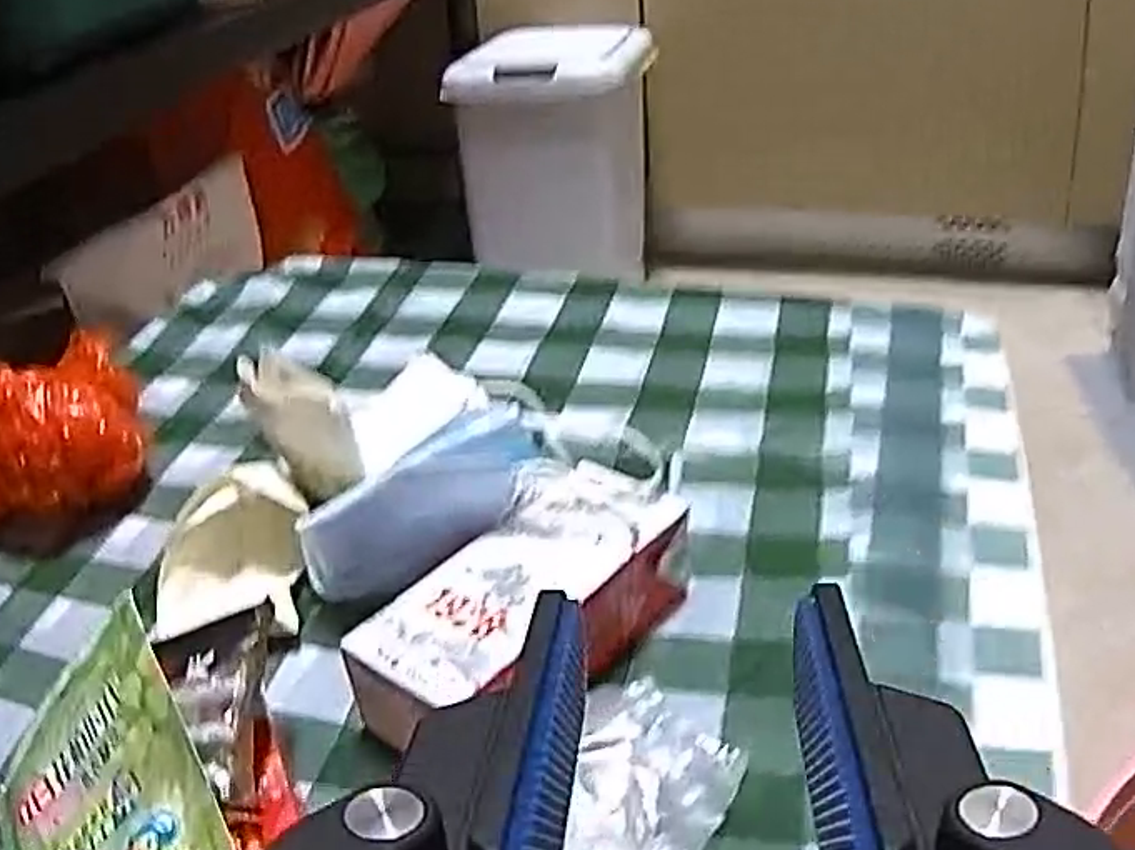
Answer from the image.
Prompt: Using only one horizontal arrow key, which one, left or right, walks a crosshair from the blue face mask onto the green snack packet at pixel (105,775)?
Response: left

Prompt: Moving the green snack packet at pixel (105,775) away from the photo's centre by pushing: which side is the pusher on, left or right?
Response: right

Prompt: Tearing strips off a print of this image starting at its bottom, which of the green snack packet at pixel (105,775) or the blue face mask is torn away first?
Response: the green snack packet

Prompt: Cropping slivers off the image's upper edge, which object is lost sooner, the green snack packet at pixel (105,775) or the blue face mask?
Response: the blue face mask

